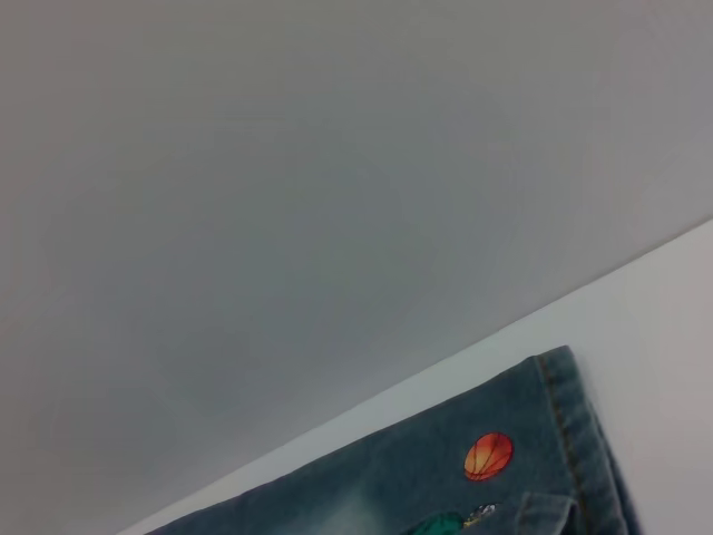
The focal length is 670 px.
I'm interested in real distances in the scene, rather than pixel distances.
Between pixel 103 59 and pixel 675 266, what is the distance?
308mm

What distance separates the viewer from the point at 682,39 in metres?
0.319

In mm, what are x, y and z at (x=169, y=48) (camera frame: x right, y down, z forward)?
(-95, -109, 334)

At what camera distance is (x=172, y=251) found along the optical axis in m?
0.403

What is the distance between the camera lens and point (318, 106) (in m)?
0.346

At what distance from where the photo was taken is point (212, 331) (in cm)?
43.6

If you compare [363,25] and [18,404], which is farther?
[18,404]

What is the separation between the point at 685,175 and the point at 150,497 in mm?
443

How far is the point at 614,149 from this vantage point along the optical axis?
13.79 inches

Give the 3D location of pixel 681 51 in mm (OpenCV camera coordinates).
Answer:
(150, -103, 322)

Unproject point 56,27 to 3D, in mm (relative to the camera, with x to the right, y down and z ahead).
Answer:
(-149, -117, 329)

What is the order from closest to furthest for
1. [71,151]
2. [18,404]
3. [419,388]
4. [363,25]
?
[363,25], [71,151], [419,388], [18,404]

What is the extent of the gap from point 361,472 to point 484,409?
0.268 ft

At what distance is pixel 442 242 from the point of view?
15.24 inches

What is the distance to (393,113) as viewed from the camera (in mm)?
346

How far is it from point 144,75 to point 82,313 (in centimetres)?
17.0

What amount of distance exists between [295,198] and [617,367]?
0.189 m

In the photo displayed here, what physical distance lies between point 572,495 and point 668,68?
0.204 meters

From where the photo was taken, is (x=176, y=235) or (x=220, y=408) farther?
(x=220, y=408)

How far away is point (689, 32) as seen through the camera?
0.317 meters

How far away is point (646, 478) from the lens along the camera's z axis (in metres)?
0.263

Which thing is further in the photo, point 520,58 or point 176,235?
point 176,235

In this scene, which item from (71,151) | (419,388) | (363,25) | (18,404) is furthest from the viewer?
(18,404)
